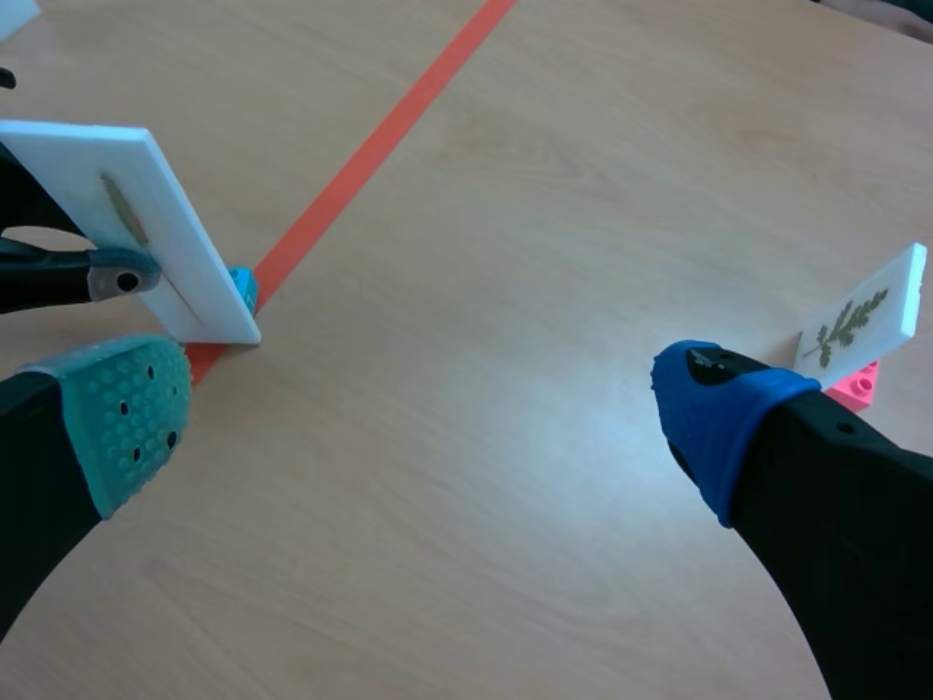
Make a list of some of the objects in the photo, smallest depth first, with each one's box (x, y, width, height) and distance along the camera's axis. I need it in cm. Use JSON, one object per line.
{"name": "pink toy brick", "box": [825, 360, 54, 53], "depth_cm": 31.2}
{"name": "blue plastic object", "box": [229, 267, 29, 47], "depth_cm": 32.6}

